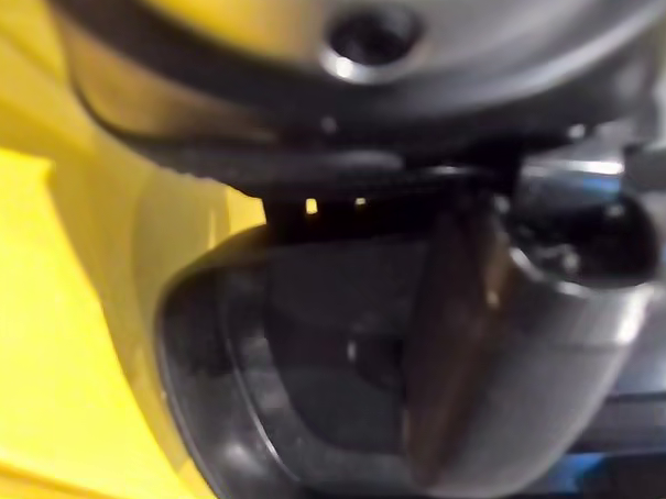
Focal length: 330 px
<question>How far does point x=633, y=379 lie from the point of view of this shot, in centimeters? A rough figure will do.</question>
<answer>11 cm.</answer>
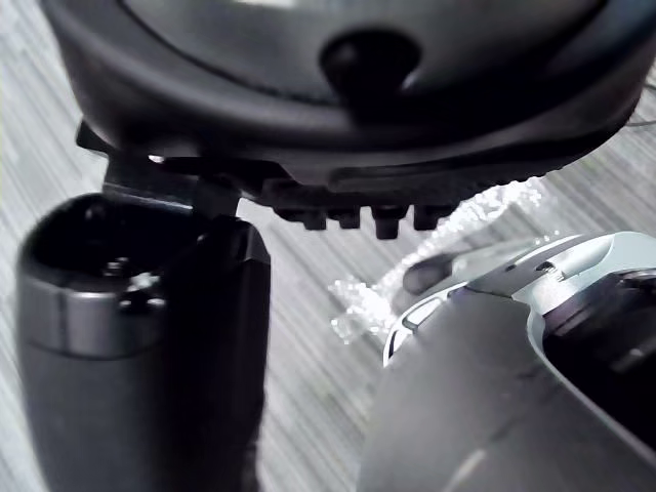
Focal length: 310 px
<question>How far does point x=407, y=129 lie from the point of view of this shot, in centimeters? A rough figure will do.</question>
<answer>5 cm.</answer>
